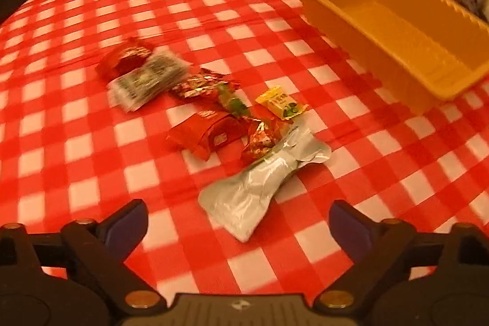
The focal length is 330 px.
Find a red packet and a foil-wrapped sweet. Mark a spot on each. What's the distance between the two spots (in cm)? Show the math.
Red packet: at (204, 134), depth ≈ 27.6 cm
Foil-wrapped sweet: at (204, 84), depth ≈ 33.1 cm
Gap in the image plane ≈ 4.8 cm
Depth gap = 33.1 - 27.6 = 5.5 cm
Straight-line distance = sqrt(gap in the image plane^2 + depth gap^2) = sqrt(4.8^2 + 5.5^2) = 7.3 cm
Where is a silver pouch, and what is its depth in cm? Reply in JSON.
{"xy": [264, 182], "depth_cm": 24.8}
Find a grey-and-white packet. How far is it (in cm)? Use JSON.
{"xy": [148, 79], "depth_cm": 32.7}
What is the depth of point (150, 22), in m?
0.44
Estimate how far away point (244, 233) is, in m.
0.23
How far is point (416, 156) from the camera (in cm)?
28.6
